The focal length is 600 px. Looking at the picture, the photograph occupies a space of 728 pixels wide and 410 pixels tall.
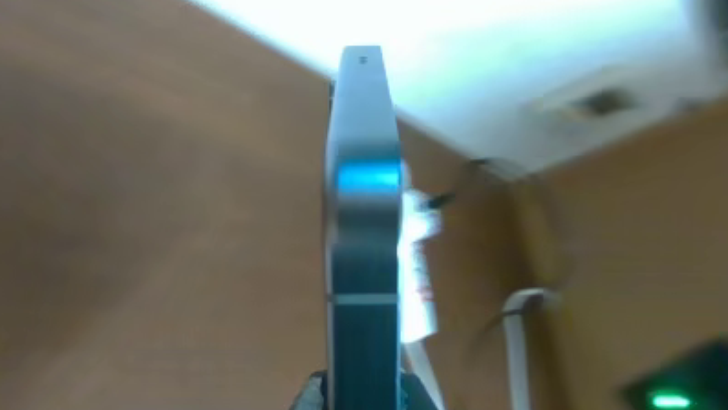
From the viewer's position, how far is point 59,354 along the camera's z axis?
344 millimetres

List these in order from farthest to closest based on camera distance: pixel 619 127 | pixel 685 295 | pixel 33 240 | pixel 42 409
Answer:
pixel 619 127 > pixel 685 295 > pixel 33 240 > pixel 42 409

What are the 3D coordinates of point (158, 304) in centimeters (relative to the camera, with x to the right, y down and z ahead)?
(-14.0, 6.8, 40.6)

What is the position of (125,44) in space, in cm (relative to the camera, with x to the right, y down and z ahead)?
(-18.6, -12.5, 46.0)

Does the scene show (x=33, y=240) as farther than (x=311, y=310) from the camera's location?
No

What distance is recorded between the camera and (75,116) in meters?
0.405

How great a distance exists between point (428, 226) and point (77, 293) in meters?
0.360

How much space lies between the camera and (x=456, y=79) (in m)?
0.742

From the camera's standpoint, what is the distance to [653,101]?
0.849 meters

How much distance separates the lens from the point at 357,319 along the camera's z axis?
0.070m

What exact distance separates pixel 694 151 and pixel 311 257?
63.3cm

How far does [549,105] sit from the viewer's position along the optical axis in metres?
0.826

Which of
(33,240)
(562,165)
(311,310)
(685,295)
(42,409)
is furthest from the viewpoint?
(562,165)

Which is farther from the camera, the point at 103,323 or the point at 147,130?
the point at 147,130

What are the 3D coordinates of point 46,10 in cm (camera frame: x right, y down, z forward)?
(-22.3, -13.7, 41.5)

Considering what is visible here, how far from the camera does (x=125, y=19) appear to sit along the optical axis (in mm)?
469

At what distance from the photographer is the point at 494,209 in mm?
937

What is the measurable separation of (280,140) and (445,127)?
0.338 metres

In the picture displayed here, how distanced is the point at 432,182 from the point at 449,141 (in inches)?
4.50

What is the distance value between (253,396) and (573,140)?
680mm

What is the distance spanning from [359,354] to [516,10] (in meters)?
0.633

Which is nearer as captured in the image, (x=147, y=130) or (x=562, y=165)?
(x=147, y=130)

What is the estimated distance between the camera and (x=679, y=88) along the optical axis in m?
0.827
